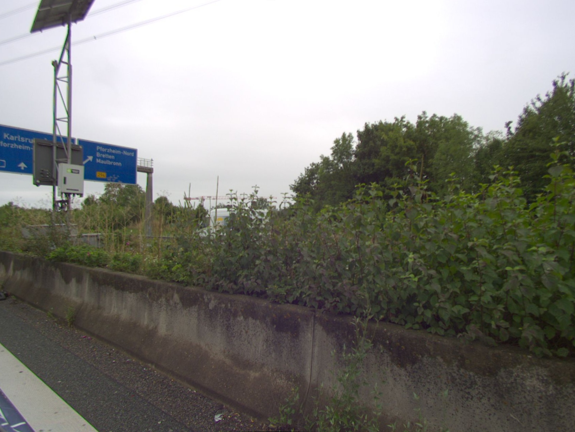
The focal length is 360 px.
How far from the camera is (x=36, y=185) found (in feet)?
28.1

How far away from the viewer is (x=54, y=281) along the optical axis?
19.0 feet

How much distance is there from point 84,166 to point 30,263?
2854 millimetres

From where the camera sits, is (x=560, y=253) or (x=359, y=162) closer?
(x=560, y=253)

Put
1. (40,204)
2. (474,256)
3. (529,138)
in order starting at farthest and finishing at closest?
(529,138) → (40,204) → (474,256)

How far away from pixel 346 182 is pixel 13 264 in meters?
31.9

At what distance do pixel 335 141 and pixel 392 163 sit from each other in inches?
322

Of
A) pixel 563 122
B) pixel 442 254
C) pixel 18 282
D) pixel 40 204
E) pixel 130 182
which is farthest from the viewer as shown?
pixel 130 182

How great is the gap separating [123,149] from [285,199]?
42960mm

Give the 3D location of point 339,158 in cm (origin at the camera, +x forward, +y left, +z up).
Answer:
(3595, -515, 552)

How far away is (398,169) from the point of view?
31.9 m

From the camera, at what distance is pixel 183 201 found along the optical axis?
16.2 feet

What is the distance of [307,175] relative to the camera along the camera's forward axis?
43671 mm

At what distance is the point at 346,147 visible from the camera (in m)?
37.0

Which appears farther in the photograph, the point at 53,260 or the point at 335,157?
the point at 335,157

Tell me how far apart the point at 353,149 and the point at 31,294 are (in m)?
33.5

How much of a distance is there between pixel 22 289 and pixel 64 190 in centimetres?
260

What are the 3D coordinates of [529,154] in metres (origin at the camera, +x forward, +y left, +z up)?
(25.29, -16.62, 4.06)

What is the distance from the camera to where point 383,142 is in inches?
1429

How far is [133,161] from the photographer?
138ft

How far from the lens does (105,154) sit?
39312 millimetres

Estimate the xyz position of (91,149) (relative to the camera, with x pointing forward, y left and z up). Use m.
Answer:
(38.15, 21.37, 6.98)

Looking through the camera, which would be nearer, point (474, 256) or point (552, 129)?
point (474, 256)
